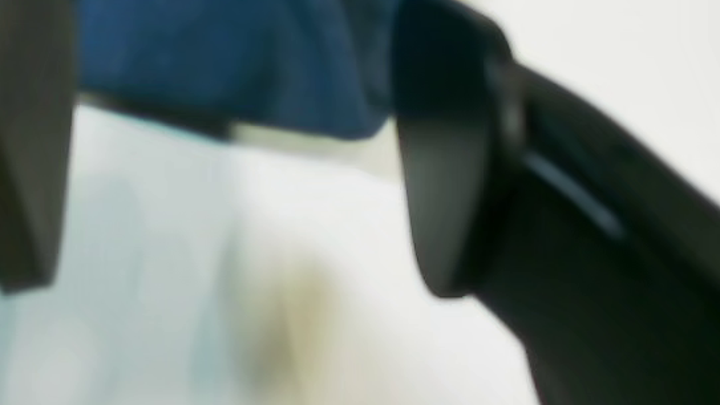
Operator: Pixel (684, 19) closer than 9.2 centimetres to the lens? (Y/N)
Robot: N
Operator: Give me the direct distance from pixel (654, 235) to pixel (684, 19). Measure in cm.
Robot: Close to 12.8 centimetres.
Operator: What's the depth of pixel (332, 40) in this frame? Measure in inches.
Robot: It's roughly 6.0 inches from the lens.
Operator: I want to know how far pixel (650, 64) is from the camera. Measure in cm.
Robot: It's 17.7 centimetres away.
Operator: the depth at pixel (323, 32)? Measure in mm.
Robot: 151 millimetres or so.
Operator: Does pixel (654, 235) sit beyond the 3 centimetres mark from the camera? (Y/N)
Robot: Y
